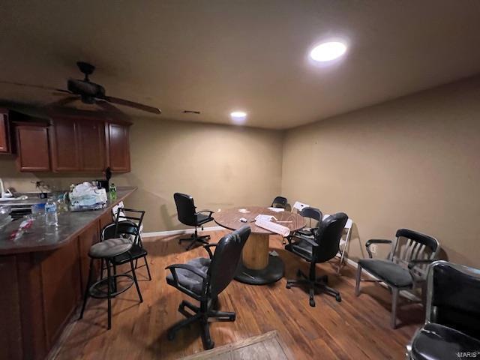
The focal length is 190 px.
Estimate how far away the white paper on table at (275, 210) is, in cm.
314.8
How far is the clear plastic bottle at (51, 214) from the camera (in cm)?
173.9
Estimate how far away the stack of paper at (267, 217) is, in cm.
261.3
